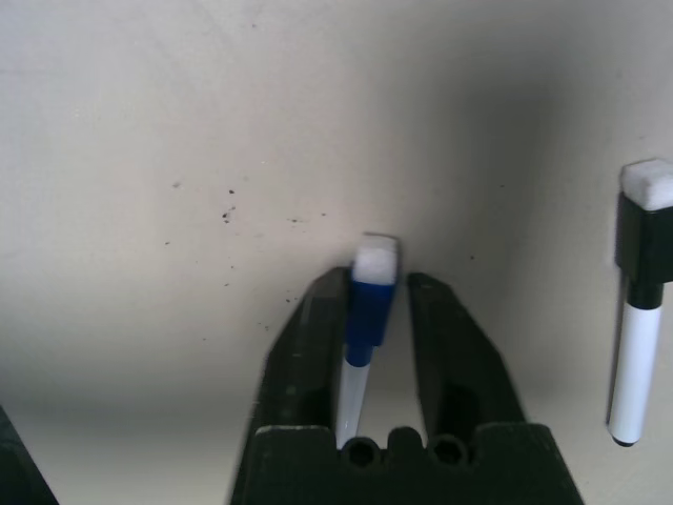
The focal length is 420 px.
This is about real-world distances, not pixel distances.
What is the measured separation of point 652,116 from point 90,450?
22.2 cm

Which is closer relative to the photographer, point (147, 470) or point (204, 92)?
point (204, 92)

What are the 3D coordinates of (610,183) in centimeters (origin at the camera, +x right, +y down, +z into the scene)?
(6.5, -1.6, 9.7)

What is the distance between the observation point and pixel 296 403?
0.07 m

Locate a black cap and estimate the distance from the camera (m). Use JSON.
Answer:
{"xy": [644, 247], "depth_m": 0.100}

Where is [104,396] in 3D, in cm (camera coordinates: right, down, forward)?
(-8.6, 5.5, 15.2)

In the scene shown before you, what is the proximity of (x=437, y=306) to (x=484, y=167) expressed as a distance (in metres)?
0.04

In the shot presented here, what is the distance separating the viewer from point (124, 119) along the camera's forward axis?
9.7cm

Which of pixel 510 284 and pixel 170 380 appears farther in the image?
pixel 170 380

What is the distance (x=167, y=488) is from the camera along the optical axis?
7.23 inches

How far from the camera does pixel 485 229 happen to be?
0.11 m

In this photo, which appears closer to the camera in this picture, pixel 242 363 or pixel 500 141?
pixel 500 141

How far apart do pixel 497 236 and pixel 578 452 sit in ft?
0.34

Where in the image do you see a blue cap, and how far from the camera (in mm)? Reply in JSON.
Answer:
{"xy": [364, 317], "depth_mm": 115}

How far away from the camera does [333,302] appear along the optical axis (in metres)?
0.10

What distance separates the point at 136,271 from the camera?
0.395ft

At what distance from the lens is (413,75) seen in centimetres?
8.7

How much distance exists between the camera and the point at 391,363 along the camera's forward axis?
13.4cm

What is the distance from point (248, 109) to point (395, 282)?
5.7cm
